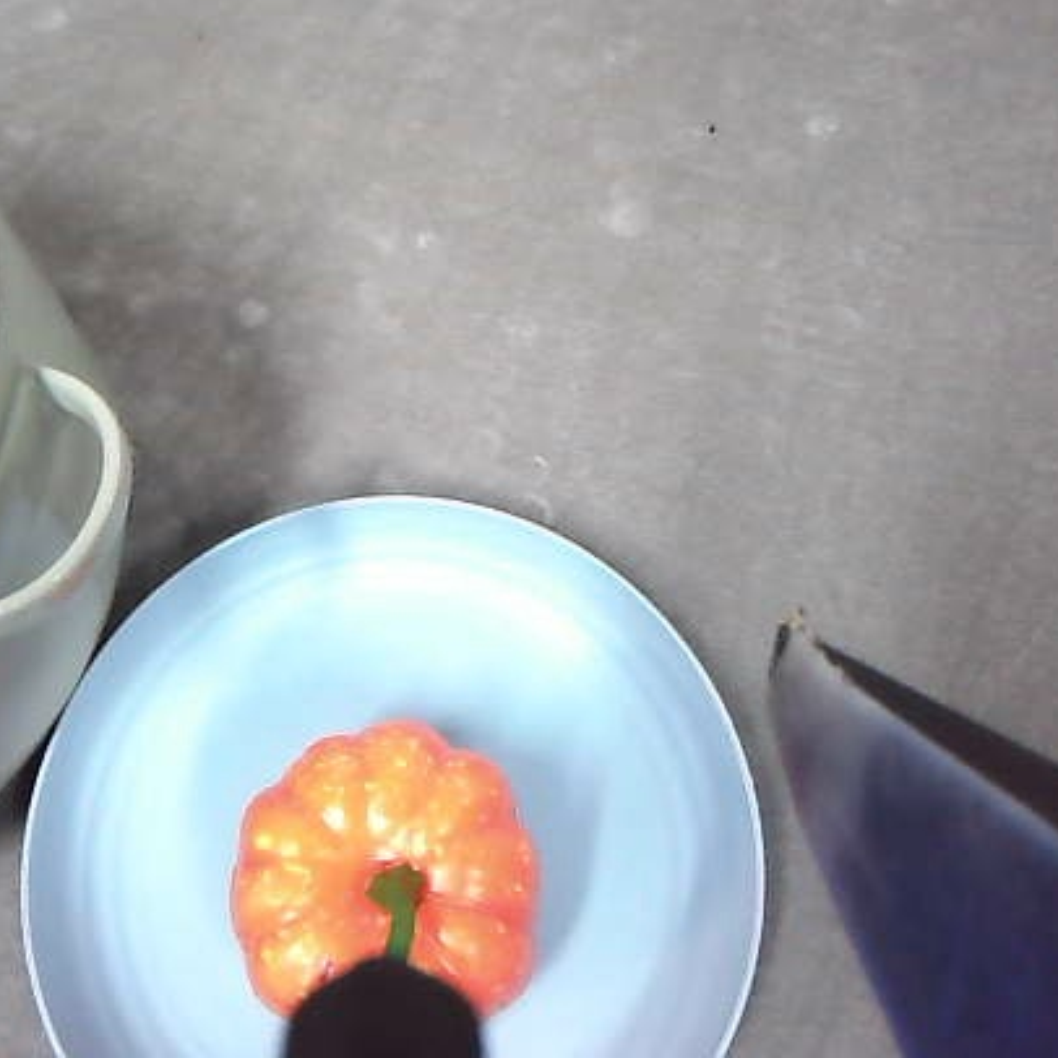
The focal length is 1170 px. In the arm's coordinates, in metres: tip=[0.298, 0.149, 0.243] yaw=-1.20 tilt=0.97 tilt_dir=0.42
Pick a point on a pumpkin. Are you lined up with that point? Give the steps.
Pumpkin: pixel (384, 853)
Spot straight below the gripper: (409, 948)
Offset right in the picture ≈ -0.006 m
Offset up in the picture ≈ 0.021 m
Picture right, in the arm's axes = (cos(yaw), sin(yaw)) = (cos(-1.20), sin(-1.20)) = (0.362, -0.932)
Picture up, in the arm's axes = (-sin(yaw), cos(yaw)) = (0.932, 0.362)
Move = offset right · picture right + offset up · picture up = -0.006 · (0.362, -0.932) + 0.021 · (0.932, 0.362) = (0.017, 0.013) m
Target = tip + move = (0.298, 0.149) + (0.017, 0.013) = (0.315, 0.162) m
Length of the move = √(0.017² + 0.013²) = 0.021 m
Lined up (within 0.02 m)? 0.021 ≥ 0.02, so no
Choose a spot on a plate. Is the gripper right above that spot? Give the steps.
Plate: pixel (371, 592)
Spot straight below the gripper: (409, 948)
Offset right in the picture ≈ -0.011 m
Offset up in the picture ≈ 0.112 m
Picture right, in the arm's axes = (cos(yaw), sin(yaw)) = (cos(-1.20), sin(-1.20)) = (0.362, -0.932)
Picture up, in the arm's axes = (-sin(yaw), cos(yaw)) = (0.932, 0.362)
Move = offset right · picture right + offset up · picture up = -0.011 · (0.362, -0.932) + 0.112 · (0.932, 0.362) = (0.100, 0.051) m
Target = tip + move = (0.298, 0.149) + (0.100, 0.051) = (0.398, 0.200) m
Length of the move = √(0.100² + 0.051²) = 0.112 m
Lined up (within 0.02 m)? 0.112 ≥ 0.02, so no
